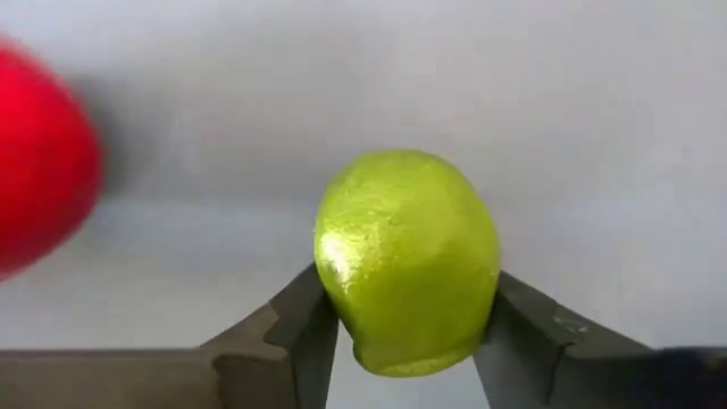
Give me the range from the camera to the small round yellow-green fruit at (408, 259). 75 mm
closer one? point (481, 333) / point (662, 128) Point (481, 333)
Quick one: depth of point (208, 119)? 128 mm
Which is further into the scene, point (17, 194) or point (527, 36)? Point (527, 36)
Is point (80, 216) more than 48 mm from where the picture was taken? Yep
Tell me how far it is between the small round yellow-green fruit at (408, 259) and point (508, 84). 88 mm
